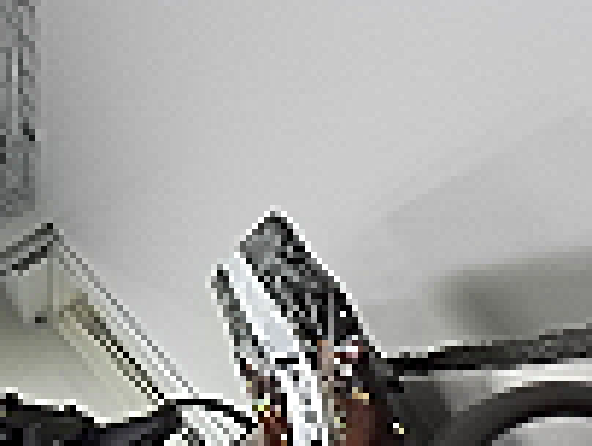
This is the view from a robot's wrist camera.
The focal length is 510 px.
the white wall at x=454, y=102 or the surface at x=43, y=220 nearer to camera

The white wall at x=454, y=102, it seems.

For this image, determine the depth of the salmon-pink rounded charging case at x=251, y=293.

I can't answer that: there isn't a salmon-pink rounded charging case in the photo.

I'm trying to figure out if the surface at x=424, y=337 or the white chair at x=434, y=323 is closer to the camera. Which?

I can't tell, because I don't see any white chair.

